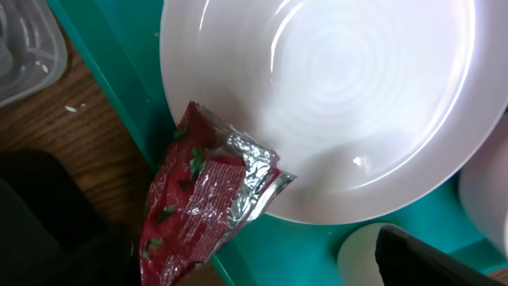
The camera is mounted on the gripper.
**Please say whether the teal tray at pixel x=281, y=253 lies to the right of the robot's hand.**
Yes

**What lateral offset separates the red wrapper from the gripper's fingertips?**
Around 1.6 centimeters to the left.

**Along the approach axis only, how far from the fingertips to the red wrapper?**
2.9 centimeters more.

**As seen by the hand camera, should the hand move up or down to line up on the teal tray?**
Looks like down.

